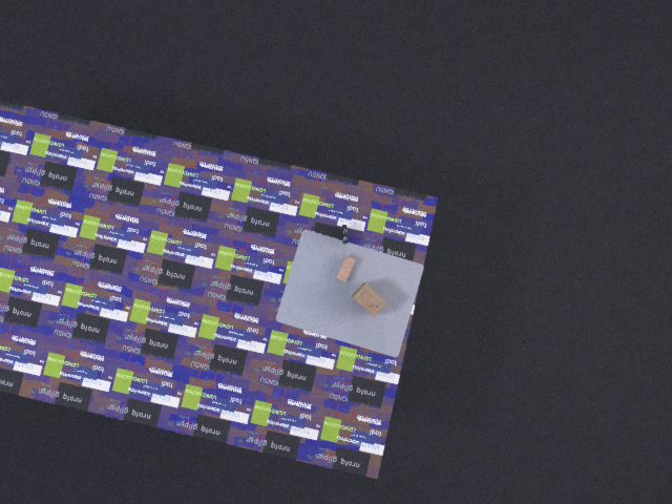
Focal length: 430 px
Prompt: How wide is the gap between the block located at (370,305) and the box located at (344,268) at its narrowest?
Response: 3.5cm

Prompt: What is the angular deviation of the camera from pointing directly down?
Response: 3°

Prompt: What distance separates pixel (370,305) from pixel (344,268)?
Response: 12.0cm

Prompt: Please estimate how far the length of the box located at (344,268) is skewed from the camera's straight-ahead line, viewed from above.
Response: 28°

